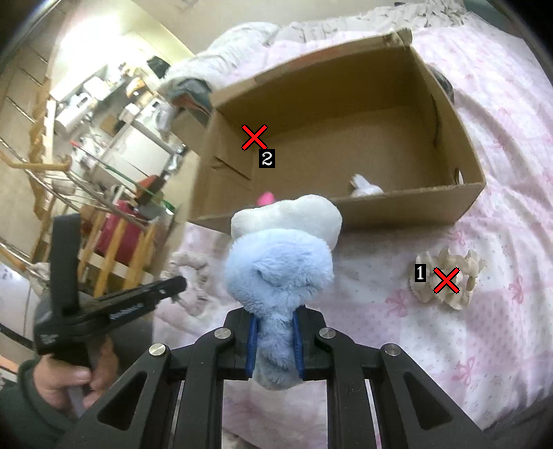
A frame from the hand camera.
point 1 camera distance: 117 millimeters
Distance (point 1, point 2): 336 millimeters
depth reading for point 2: 331 millimeters
